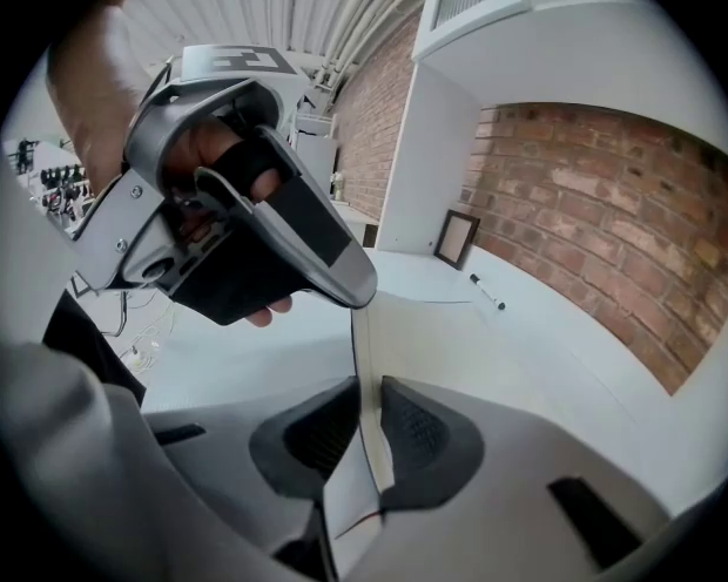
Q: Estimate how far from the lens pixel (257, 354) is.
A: 15.4 centimeters
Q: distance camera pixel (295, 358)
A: 16.0 centimeters
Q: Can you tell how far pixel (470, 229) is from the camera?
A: 41.8 centimeters
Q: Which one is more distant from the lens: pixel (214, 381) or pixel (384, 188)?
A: Pixel (384, 188)
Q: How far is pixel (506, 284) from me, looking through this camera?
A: 35.2 centimeters
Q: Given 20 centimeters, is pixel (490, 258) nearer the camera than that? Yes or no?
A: No
